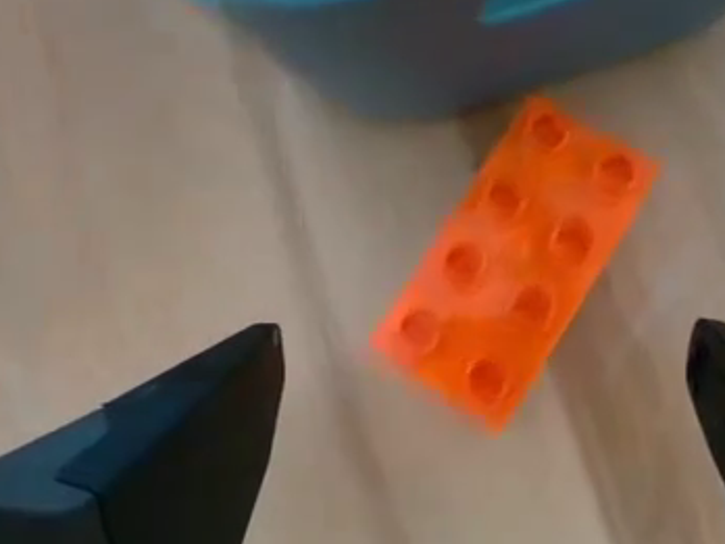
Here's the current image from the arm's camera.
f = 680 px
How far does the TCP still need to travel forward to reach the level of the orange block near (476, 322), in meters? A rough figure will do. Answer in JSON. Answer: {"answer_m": 0.03}
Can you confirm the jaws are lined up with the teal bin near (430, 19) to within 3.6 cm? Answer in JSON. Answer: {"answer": false}
